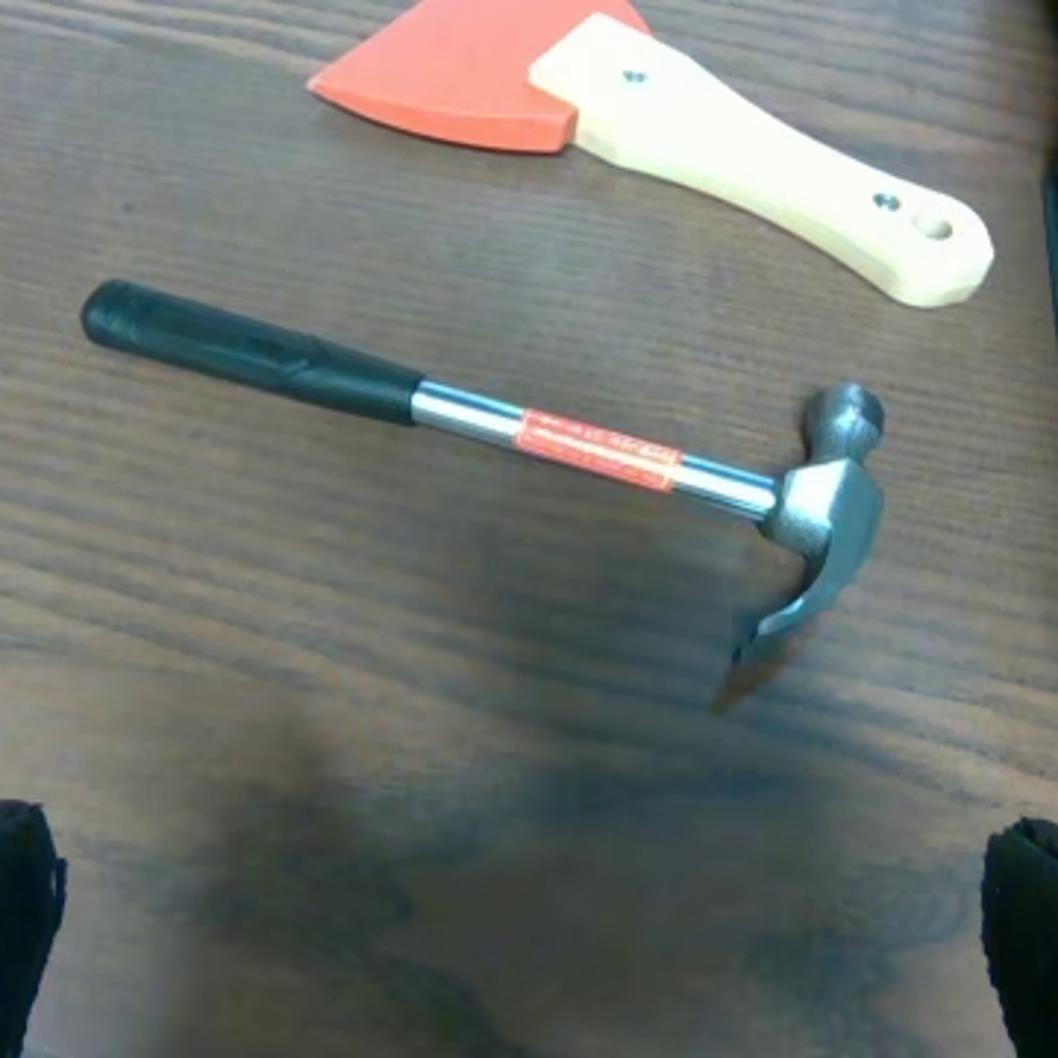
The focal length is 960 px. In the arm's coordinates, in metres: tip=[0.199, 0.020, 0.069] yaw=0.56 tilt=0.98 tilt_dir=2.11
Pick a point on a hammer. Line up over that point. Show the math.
Hammer: at (809, 509)
Going straight down, the gripper lands at: (503, 955)
Offset right in the image ≈ 0.060 m
Offset up in the image ≈ 0.083 m
Image right, in the arm's axes = (cos(yaw), sin(yaw)) = (cos(0.56), sin(0.56)) = (0.847, 0.531)
Image up, in the arm's axes = (-sin(yaw), cos(yaw)) = (-0.531, 0.847)
Move = offset right · image right + offset up · image up = 0.060 · (0.847, 0.531) + 0.083 · (-0.531, 0.847) = (0.007, 0.102) m
Goal = tip + move = (0.199, 0.020) + (0.007, 0.102) = (0.206, 0.122) m
Length of the move = √(0.007² + 0.102²) = 0.102 m
Lined up before the move (within 0.02 m)? 0.102 ≥ 0.02, so no
